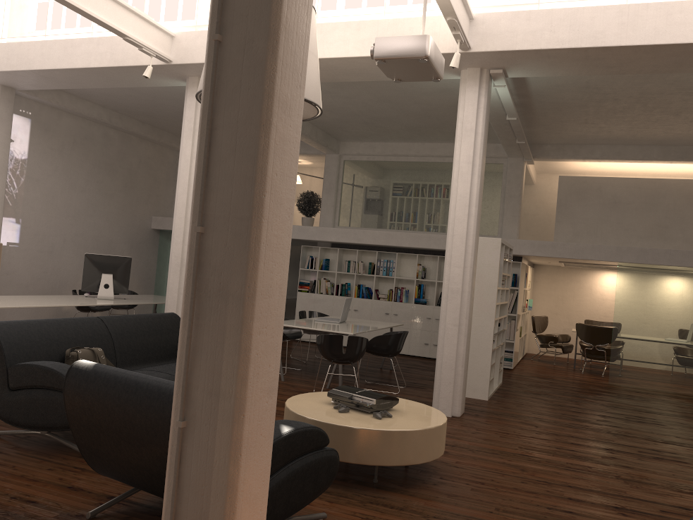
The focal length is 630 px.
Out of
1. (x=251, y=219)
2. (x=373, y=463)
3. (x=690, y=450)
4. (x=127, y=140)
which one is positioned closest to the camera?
(x=251, y=219)

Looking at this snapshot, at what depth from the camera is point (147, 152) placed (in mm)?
17132

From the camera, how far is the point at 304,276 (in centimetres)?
1660

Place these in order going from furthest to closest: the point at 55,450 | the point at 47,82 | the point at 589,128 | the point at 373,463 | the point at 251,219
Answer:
the point at 589,128, the point at 47,82, the point at 55,450, the point at 373,463, the point at 251,219

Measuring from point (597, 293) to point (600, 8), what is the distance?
1161 cm

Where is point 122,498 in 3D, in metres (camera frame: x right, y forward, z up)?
(-1.68, 4.68, -1.78)

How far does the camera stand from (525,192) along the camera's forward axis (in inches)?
737

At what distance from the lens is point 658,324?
13323 mm

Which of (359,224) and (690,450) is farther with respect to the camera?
(359,224)

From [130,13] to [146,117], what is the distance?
6.87 meters

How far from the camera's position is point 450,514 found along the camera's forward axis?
5.18m

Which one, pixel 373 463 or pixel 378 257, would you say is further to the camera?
pixel 378 257

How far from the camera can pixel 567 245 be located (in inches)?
537

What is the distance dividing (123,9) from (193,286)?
7.38 m

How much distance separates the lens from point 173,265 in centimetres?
1061

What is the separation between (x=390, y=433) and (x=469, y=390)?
529 cm

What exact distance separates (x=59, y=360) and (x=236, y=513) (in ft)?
14.3

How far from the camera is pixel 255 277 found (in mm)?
2996

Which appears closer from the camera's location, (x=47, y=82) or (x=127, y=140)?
(x=47, y=82)

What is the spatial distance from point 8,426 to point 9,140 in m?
8.09

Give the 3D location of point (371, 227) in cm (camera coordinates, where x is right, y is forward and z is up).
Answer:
(65, 1637, 85)

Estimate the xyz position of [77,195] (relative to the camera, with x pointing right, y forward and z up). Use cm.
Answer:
(-641, 1490, 155)

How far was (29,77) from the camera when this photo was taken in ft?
38.1
